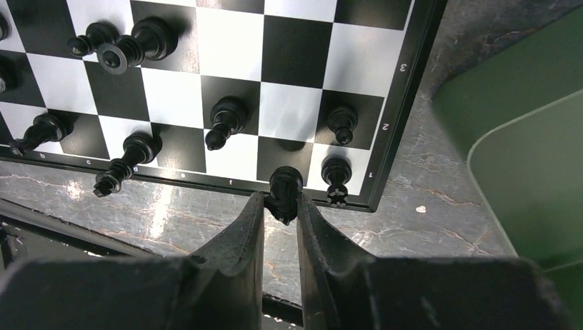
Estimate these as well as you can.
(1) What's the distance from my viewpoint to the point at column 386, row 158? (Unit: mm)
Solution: ~176 mm
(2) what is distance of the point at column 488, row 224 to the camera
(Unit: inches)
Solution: ~9 in
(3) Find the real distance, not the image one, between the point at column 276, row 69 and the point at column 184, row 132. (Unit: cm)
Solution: ~7 cm
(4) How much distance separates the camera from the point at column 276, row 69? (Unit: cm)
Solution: ~15 cm
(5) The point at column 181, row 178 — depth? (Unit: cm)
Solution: ~20 cm
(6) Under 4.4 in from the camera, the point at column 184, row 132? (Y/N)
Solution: N
